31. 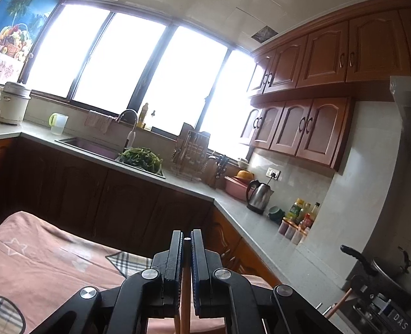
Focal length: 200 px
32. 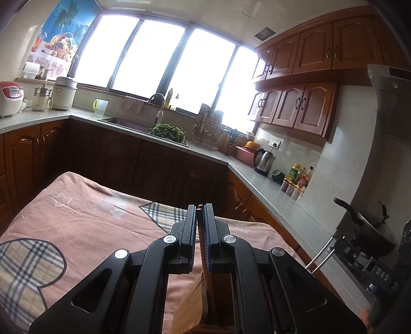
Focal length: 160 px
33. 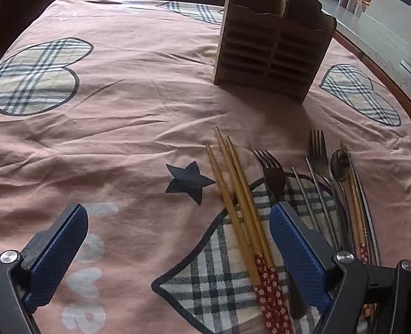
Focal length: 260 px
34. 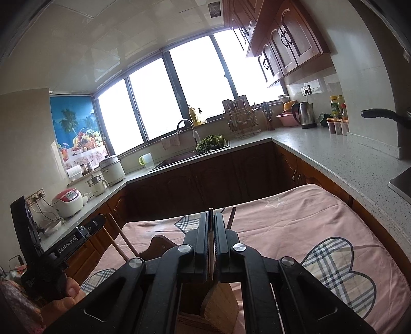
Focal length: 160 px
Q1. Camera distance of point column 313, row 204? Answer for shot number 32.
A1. About 74cm from the camera.

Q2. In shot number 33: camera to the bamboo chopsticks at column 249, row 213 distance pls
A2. Somewhere near 22cm.

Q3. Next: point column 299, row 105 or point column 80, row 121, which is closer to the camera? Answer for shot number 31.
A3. It looks like point column 299, row 105 is nearer.

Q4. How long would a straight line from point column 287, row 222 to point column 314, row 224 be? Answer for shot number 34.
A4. My estimate is 8cm.

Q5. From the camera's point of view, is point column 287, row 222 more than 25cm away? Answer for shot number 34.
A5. yes

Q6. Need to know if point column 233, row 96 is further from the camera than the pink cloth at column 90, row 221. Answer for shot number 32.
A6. yes

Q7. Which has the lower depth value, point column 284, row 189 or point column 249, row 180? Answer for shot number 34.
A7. The closer one is point column 284, row 189.

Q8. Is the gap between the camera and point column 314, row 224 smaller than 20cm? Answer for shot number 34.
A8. no

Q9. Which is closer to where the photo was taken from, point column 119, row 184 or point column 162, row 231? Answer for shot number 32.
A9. Should be point column 162, row 231.

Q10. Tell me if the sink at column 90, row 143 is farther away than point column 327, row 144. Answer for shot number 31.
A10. yes

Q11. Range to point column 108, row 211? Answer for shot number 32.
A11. 35cm from the camera.

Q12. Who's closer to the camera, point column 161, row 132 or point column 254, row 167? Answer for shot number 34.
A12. Point column 254, row 167 is nearer.

